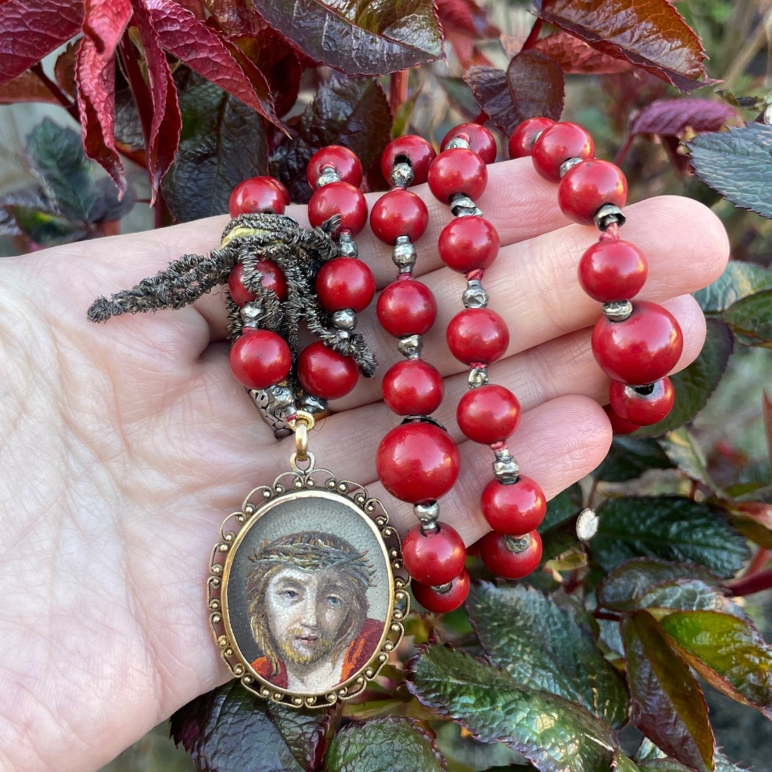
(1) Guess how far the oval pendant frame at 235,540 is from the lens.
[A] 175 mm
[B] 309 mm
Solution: [A]
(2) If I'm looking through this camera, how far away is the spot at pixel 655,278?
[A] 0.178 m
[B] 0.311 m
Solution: [A]
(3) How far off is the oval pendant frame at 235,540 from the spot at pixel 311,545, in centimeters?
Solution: 1.3 cm.
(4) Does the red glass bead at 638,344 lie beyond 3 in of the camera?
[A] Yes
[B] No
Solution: [A]
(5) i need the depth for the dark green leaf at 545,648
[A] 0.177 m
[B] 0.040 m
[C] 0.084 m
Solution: [A]
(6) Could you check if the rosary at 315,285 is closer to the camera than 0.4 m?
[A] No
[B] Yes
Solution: [B]
